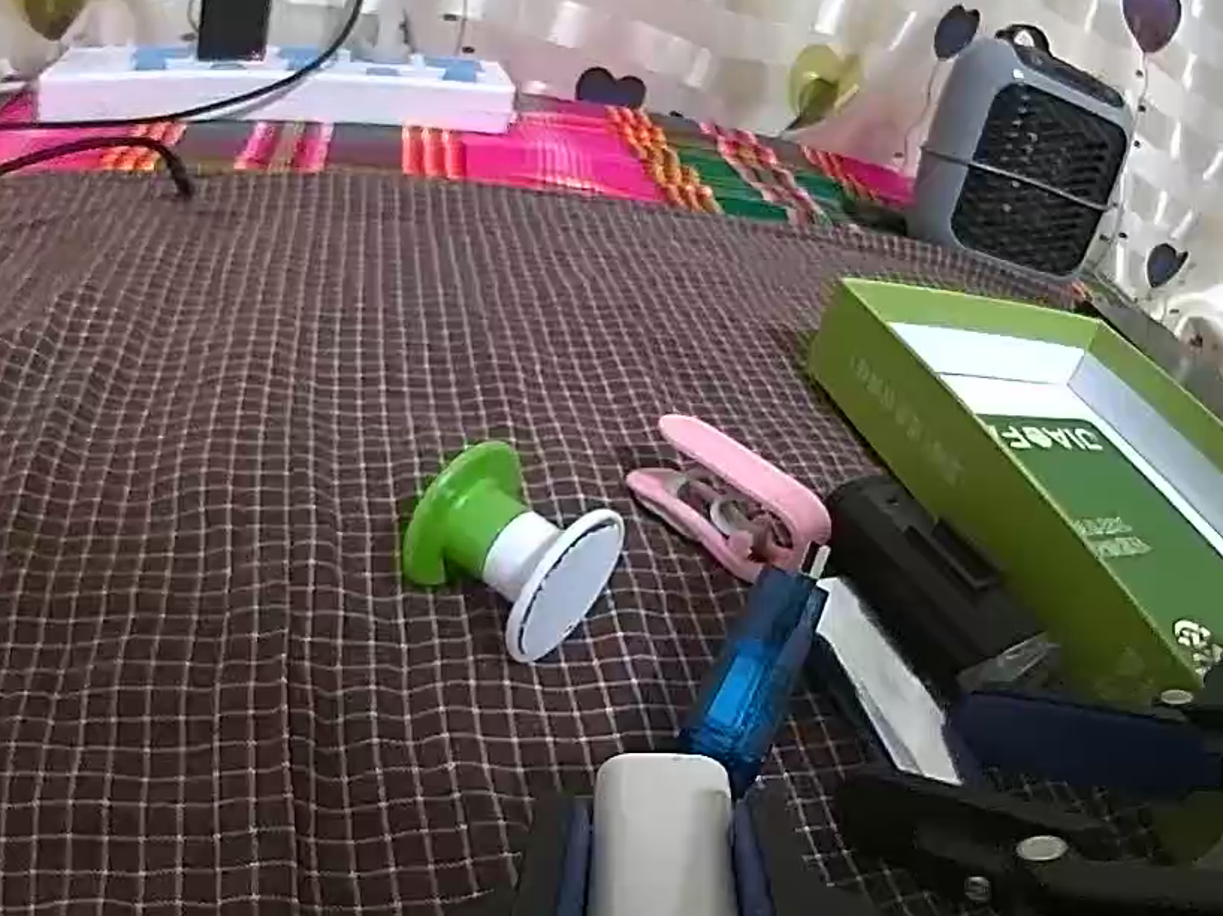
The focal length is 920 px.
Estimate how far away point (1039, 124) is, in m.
0.410
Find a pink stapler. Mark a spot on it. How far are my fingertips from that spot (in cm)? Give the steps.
Where the fingertips would meet: pixel (648, 820), depth ~ 13.1 cm
Pink stapler: pixel (731, 501), depth ~ 21.6 cm
Forward = object depth - fingertip depth = 21.6 - 13.1 = 8.5 cm
Right of the fingertips ~ 1.9 cm
Down from the fingertips ~ -5.4 cm
Total distance = sqrt(forward**2 + right**2 + down**2) = sqrt(8.5**2 + 1.9**2 + (-5.4)**2) = 10.2 cm
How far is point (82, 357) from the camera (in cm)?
21.2
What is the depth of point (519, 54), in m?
0.503
